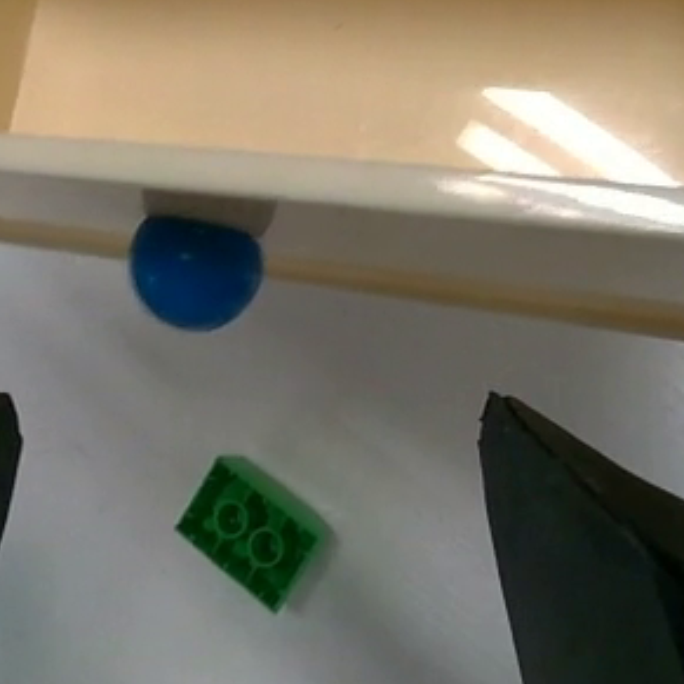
**Would the green lego at x=252, y=527 need a longer hook than the blue knob to pull it in to the camera?**
yes

**If both were identical tools, which would look smaller to this wrist camera, the blue knob or the green lego at x=252, y=527?**
the green lego

**Which side edge of the image, right or left, would the blue knob reach if pushed sideways along the longest route out?**
right

**A hand reaching in from which edge of the photo is less likely to knock the blue knob, left or right?**
right

**If the photo were rotated 90 degrees clockwise, which would be further right: the green lego at x=252, y=527 or the blue knob?**
the blue knob

